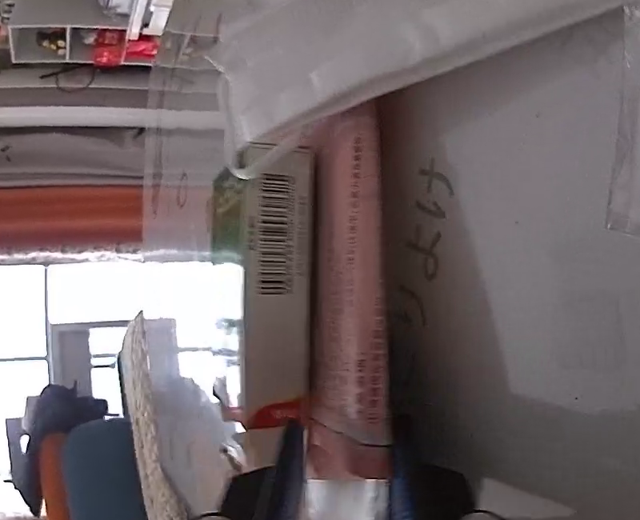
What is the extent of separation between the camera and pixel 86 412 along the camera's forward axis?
160.0 cm

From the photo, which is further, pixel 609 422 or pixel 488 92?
pixel 488 92

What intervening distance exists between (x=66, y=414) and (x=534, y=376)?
183.5 centimetres

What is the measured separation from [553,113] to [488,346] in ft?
0.196

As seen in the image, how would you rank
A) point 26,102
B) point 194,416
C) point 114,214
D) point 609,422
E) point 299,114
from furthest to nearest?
point 114,214 → point 26,102 → point 194,416 → point 299,114 → point 609,422

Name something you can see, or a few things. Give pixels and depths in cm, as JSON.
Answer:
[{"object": "tissue", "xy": [421, 8], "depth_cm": 11.7}, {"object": "pink paper", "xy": [348, 303], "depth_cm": 12.8}, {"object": "box", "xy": [276, 272], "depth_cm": 13.8}]

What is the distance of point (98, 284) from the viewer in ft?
9.917

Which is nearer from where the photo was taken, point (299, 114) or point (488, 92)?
point (488, 92)

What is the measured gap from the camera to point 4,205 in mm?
2634

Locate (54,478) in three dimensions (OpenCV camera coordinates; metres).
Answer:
(-0.970, 0.752, 1.455)

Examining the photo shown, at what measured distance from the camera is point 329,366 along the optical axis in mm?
131

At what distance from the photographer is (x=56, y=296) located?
2887mm

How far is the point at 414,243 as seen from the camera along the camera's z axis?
144 mm

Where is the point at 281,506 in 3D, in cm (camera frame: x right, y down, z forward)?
(-0.8, 4.7, 8.6)

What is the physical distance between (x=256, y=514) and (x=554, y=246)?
0.274 feet

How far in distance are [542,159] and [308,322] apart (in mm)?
77

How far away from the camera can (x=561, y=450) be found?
9.5 cm

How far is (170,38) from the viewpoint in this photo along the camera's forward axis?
0.655 m
